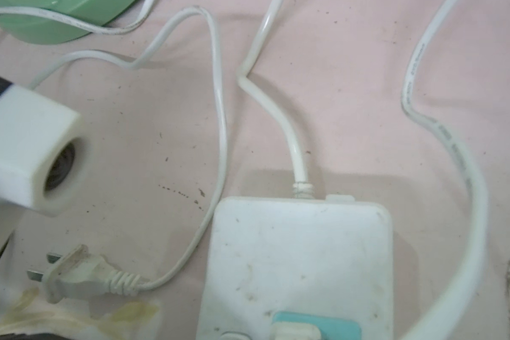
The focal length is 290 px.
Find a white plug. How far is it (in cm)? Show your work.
Location: (81, 276)
Endpoints: (84, 245), (89, 297)
Span in pixels = √((89 − 84)² + (297 − 245)²) = 52 px
Physical span ≈ 2.9 cm
Distance = focal length × physical span / span in pixels = 290 × 2.9 / 52 = 16.2 cm
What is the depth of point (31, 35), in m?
0.218
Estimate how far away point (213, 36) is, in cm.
18.5
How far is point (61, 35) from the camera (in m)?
0.216
